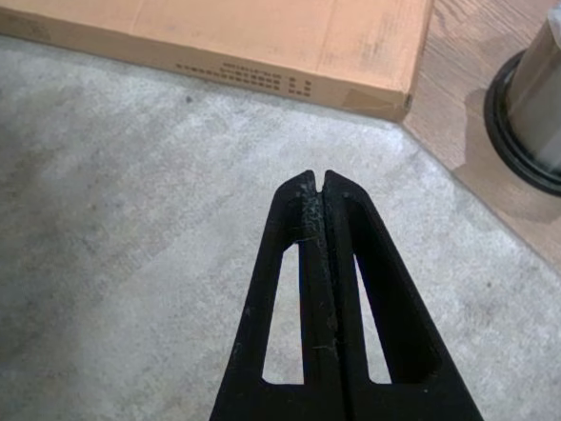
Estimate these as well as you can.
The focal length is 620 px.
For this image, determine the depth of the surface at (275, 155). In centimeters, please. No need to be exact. about 84 cm
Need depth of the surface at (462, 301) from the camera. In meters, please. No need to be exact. about 0.77 m
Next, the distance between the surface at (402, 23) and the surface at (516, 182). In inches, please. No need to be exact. about 10 in
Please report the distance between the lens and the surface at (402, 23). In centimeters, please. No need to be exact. about 84 cm
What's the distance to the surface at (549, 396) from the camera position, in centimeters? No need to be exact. about 72 cm
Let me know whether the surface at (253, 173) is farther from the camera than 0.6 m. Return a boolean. true
